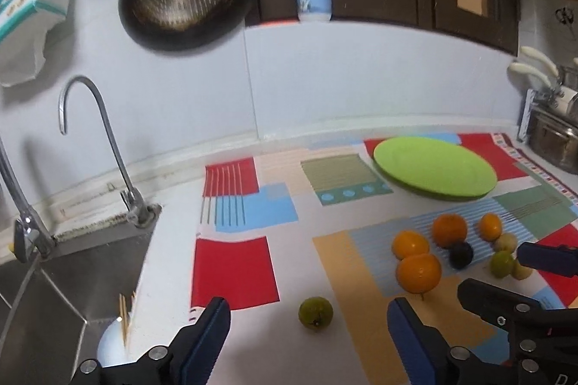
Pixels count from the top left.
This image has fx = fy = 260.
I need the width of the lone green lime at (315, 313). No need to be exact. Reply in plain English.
In reality, the lone green lime at (315, 313) is 3 centimetres wide.

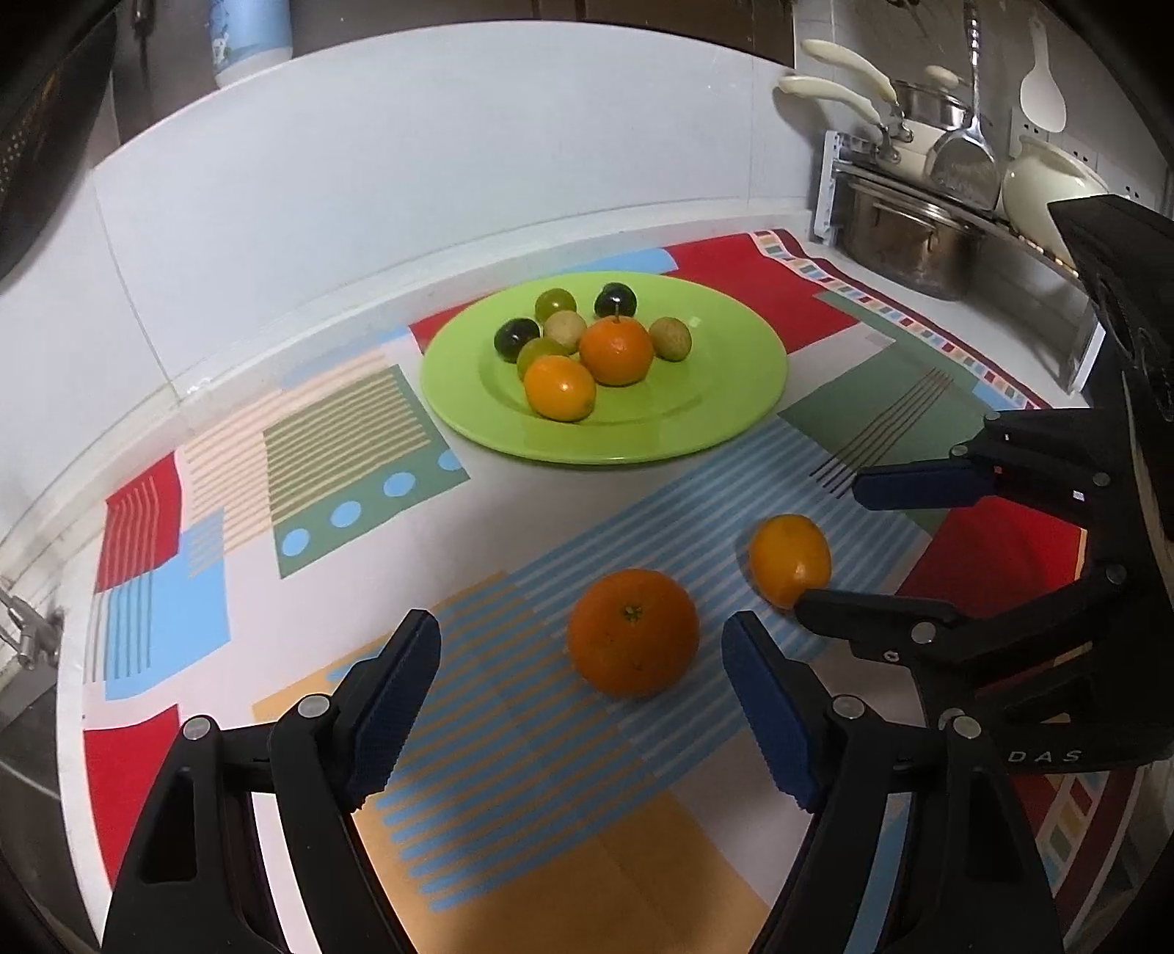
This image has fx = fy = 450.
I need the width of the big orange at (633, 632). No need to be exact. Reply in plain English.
In reality, the big orange at (633, 632) is 4 centimetres wide.

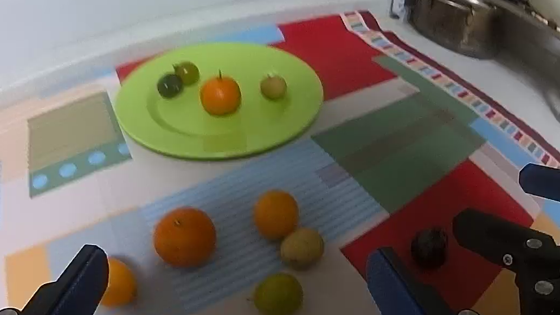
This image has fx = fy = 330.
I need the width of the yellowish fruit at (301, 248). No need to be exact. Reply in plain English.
In reality, the yellowish fruit at (301, 248) is 3 centimetres wide.

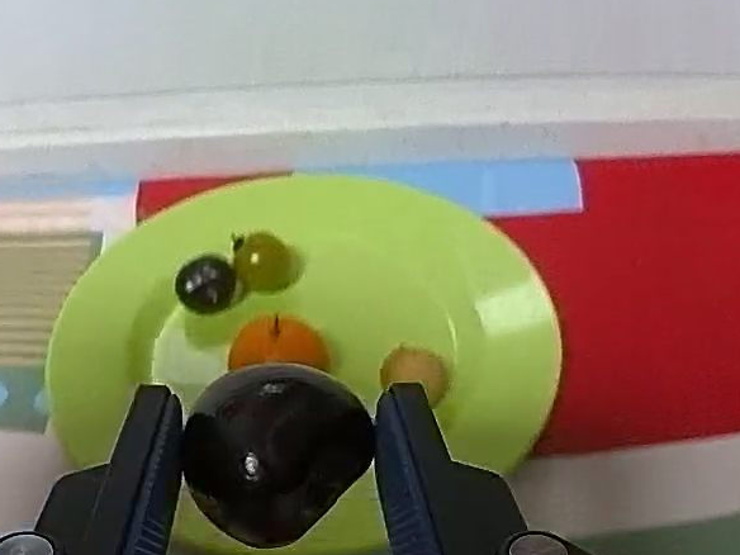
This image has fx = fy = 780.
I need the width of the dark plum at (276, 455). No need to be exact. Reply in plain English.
In reality, the dark plum at (276, 455) is 3 centimetres wide.

